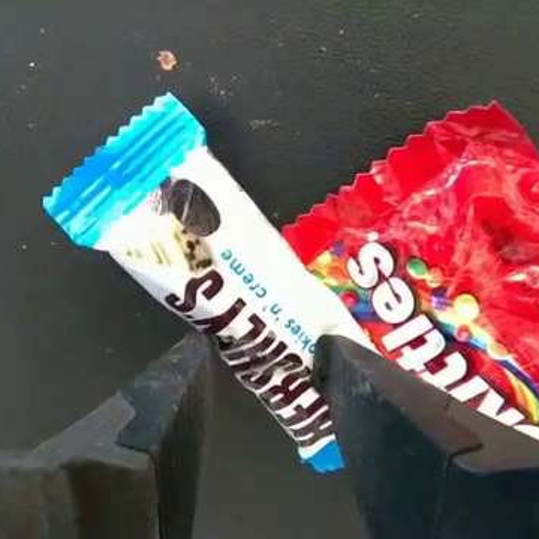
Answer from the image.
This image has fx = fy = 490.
Q: Toward which side of the image, left or right, must the red packet @ <470, 285> move to be horizontally centred?
A: left
Q: What horizontal direction, left or right, takes the blue-and-white bar @ <199, 285> to the red packet @ <470, 285> in this picture?
A: right
